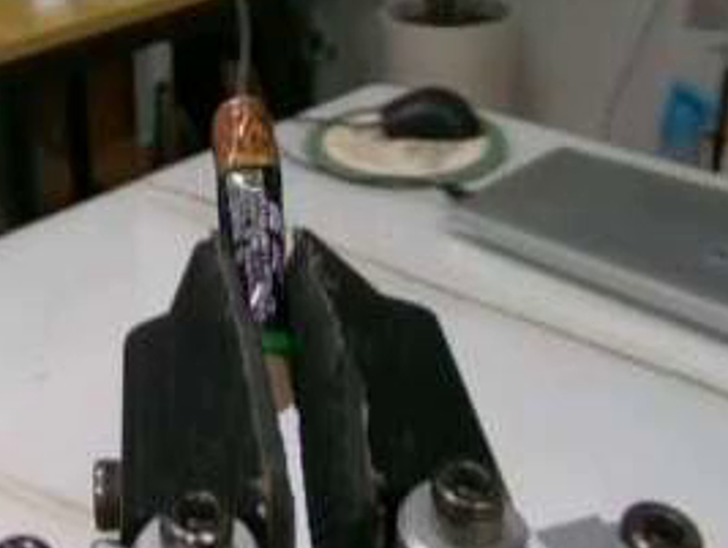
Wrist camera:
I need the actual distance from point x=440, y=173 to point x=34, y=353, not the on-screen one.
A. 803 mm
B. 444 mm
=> B.
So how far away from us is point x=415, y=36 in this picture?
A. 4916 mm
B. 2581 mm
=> B.
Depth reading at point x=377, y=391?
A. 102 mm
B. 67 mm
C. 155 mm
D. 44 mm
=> A.
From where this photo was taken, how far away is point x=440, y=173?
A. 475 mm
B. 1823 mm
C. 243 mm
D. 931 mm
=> D.
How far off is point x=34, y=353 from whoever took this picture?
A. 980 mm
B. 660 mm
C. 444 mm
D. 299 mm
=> B.
